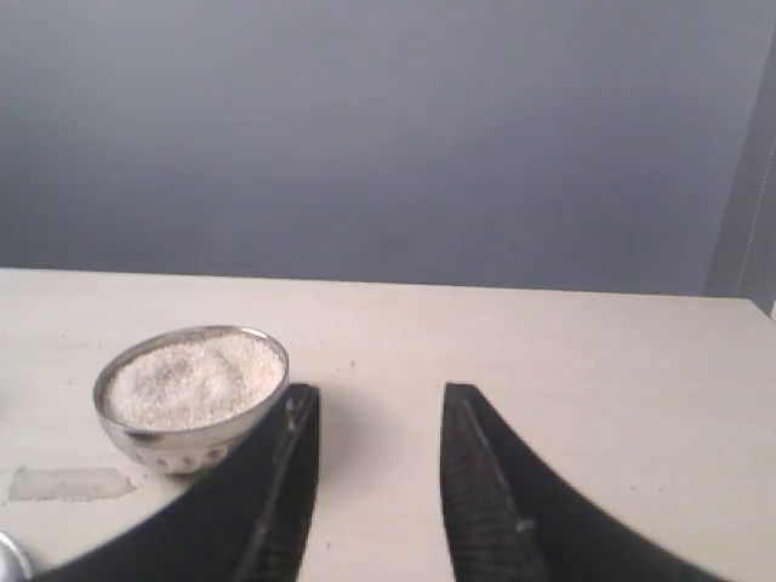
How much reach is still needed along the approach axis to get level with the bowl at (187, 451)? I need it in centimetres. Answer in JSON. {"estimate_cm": 23.0}
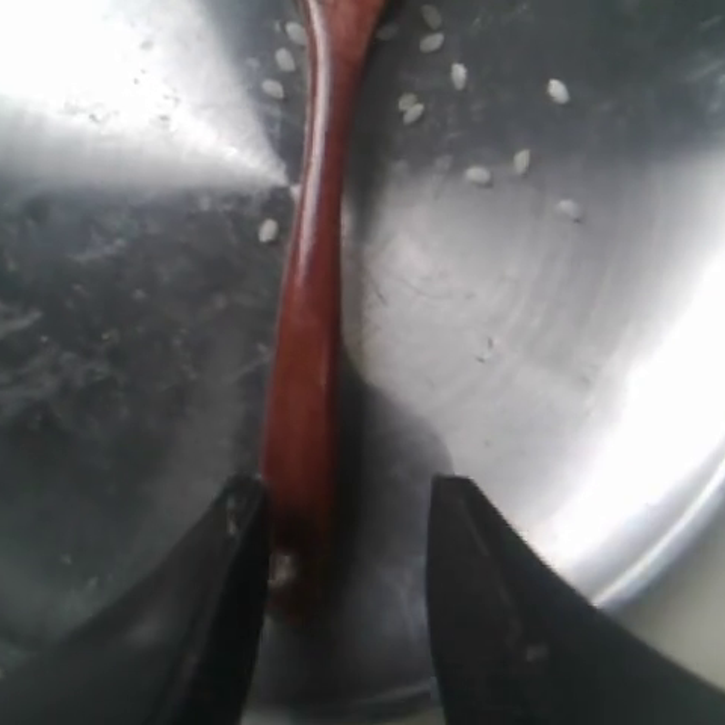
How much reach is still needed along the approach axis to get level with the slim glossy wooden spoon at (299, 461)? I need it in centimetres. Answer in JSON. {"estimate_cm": 1.7}
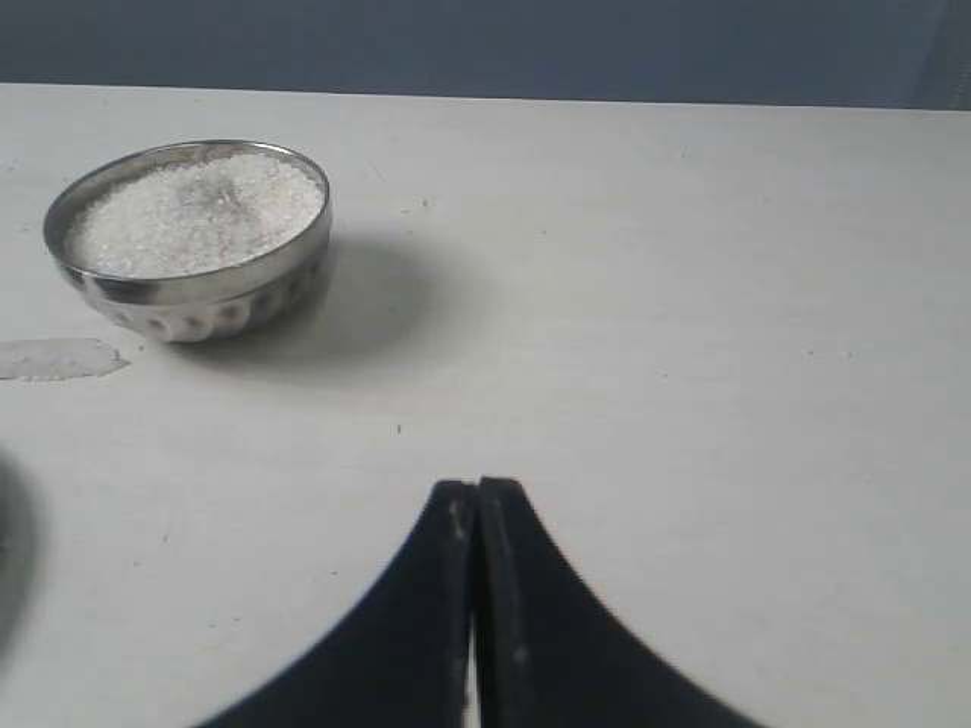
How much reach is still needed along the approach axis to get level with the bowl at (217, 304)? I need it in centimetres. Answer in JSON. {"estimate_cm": 23.4}
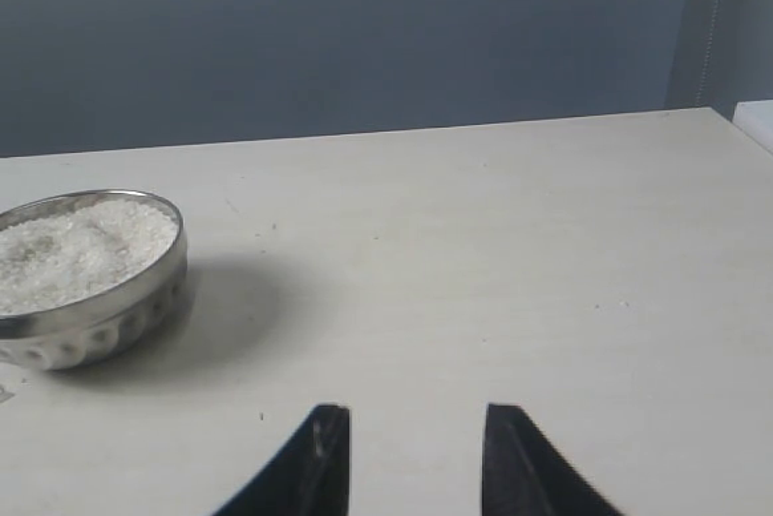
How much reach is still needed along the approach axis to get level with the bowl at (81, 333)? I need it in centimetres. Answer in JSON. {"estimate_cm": 22.0}
